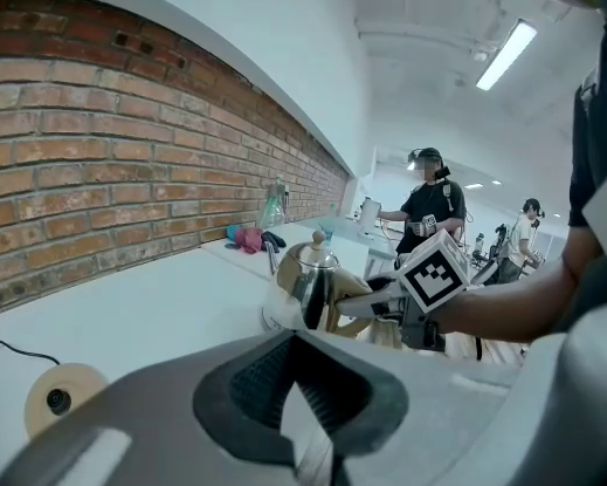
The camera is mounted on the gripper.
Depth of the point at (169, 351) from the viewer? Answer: Estimated at 23.5cm.
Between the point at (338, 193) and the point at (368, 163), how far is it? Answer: It's about 111.1cm.
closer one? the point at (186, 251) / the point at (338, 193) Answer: Pretty sure it's the point at (186, 251).
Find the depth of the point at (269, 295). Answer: It's roughly 34.1cm from the lens.
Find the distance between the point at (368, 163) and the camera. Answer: Roughly 310.9cm from the viewpoint.
